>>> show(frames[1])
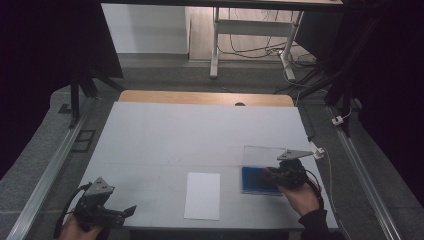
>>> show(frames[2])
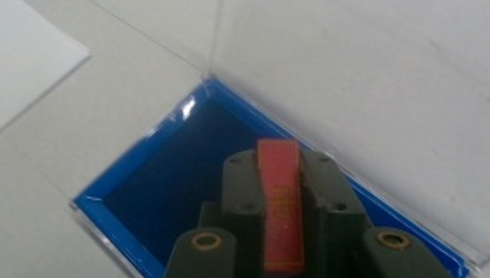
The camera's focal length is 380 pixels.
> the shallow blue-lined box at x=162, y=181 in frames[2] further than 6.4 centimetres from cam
yes
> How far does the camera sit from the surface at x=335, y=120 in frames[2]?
18.3 centimetres
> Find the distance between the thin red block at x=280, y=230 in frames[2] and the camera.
9.1 centimetres
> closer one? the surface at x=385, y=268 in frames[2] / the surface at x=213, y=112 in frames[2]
the surface at x=385, y=268 in frames[2]
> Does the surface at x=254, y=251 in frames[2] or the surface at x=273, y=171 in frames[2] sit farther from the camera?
the surface at x=273, y=171 in frames[2]
